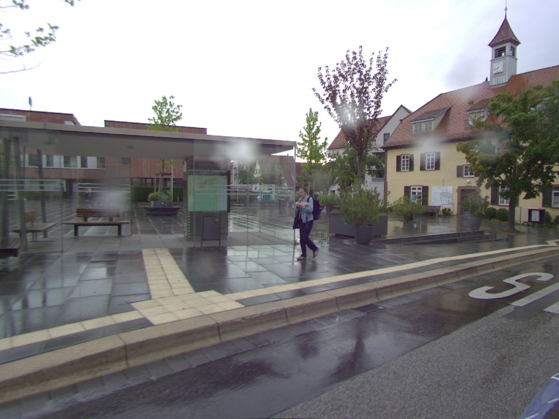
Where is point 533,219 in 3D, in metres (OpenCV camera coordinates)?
(17.57, 0.64, 23.79)

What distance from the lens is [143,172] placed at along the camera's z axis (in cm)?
4421

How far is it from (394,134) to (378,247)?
2903 cm

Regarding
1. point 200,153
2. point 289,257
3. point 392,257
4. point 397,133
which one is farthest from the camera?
point 397,133

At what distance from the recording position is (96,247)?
860 cm

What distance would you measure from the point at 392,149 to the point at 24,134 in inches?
1280

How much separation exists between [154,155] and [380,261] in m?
6.81

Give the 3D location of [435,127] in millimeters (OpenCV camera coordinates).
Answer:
(14688, -7409, 32322)

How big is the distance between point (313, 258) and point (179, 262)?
2996 mm

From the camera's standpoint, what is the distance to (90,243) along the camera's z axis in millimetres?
9241

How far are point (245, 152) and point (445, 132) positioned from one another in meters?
26.3

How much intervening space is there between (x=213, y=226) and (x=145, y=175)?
38.8 m

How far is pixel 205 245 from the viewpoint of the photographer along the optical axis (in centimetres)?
943

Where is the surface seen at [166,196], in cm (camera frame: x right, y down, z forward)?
(-674, -74, 2077)

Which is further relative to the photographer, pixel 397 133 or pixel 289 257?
pixel 397 133

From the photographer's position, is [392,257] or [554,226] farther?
[554,226]

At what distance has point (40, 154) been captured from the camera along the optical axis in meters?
10.00

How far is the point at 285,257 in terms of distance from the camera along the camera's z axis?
8.09m

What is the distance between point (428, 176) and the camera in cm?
3193

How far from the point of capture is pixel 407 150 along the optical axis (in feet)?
111

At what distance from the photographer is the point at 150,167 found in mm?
44518

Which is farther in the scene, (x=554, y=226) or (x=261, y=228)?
(x=554, y=226)

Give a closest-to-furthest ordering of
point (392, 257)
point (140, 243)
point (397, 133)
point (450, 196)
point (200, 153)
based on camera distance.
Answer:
point (392, 257) → point (140, 243) → point (200, 153) → point (450, 196) → point (397, 133)
